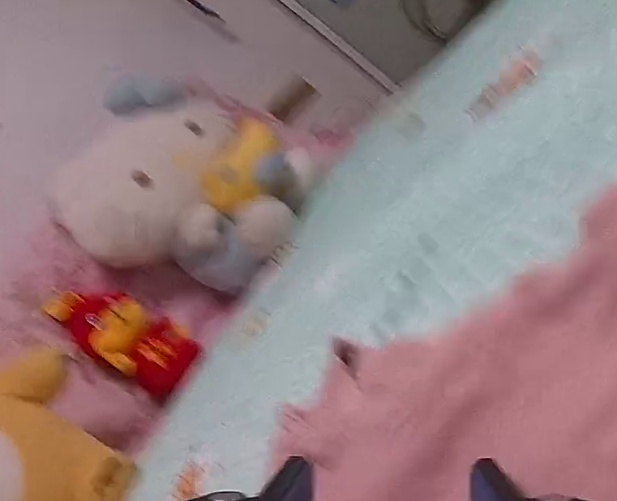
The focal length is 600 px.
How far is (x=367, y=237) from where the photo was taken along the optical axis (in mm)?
614

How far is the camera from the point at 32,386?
3.280ft

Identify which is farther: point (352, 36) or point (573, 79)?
point (352, 36)

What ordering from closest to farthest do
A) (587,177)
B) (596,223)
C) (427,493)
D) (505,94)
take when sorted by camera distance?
1. (427,493)
2. (596,223)
3. (587,177)
4. (505,94)

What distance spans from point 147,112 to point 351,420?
1.30 m

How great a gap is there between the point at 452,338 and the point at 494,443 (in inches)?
3.24

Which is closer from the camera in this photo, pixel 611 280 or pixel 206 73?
pixel 611 280

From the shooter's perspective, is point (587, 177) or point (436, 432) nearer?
point (436, 432)

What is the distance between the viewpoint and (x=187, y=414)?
0.89m

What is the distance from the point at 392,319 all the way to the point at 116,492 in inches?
27.79

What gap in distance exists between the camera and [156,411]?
4.076ft

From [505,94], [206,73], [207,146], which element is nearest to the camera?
[505,94]

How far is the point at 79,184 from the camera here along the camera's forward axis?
4.292 ft

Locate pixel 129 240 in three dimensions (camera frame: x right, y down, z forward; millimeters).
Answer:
(-390, -29, 1279)

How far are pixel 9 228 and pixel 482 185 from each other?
146.6cm

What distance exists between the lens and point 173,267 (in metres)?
1.42

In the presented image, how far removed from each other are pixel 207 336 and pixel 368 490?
1.16 m

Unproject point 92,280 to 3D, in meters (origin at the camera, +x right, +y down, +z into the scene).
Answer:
(-0.516, 0.059, 1.381)

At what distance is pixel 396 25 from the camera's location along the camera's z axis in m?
2.23

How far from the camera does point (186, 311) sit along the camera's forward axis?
4.523ft

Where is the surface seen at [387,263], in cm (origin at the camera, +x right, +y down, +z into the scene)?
(6.3, 1.0, 47.9)

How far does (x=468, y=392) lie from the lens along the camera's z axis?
20.4 centimetres

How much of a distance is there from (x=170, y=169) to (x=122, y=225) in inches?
6.40
